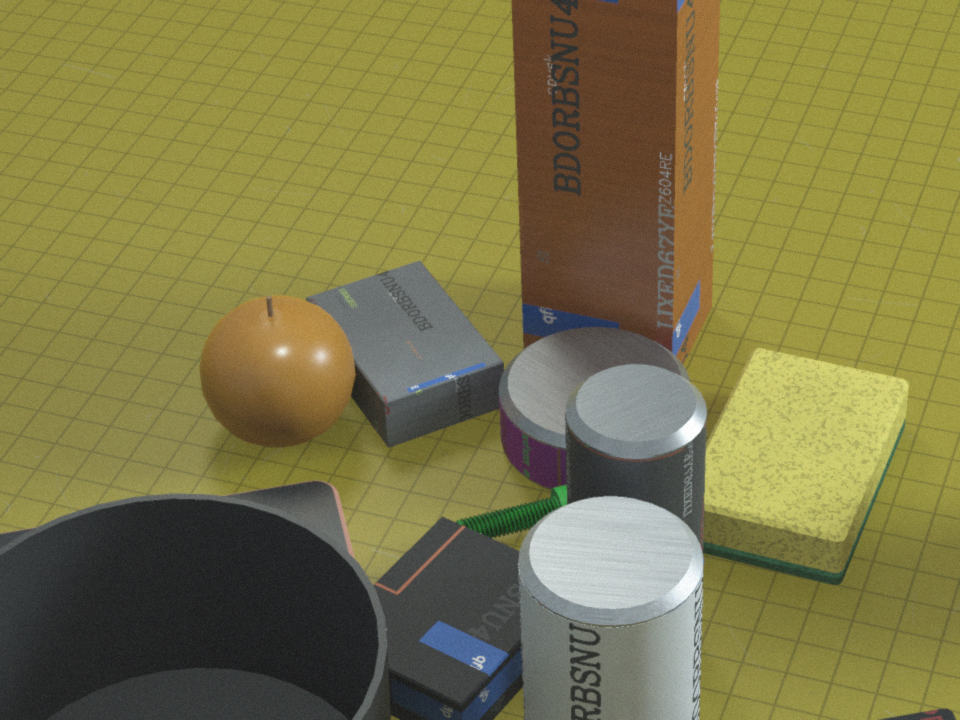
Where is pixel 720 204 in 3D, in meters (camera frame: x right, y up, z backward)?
(0.122, 0.079, -1.246)

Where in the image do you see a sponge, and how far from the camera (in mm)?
[799, 463], 1049 mm

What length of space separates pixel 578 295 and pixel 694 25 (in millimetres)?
145

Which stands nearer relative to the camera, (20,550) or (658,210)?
(20,550)

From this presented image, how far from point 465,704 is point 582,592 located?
0.113 meters

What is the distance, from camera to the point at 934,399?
1.121m

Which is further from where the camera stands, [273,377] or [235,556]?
[273,377]

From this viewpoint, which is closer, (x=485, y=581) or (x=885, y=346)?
(x=485, y=581)

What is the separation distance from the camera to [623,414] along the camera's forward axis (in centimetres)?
91.5

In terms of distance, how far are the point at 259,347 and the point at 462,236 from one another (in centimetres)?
19.1

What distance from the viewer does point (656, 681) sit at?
875 mm

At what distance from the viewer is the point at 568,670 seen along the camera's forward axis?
873 mm

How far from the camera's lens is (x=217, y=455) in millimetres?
1110

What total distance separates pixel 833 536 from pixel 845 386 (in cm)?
9.7

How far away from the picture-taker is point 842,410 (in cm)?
107.5

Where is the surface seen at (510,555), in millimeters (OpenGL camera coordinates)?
(13, -81, -1012)

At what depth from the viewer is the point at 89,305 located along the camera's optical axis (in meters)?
1.200

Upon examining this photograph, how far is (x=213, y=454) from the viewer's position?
111.1cm
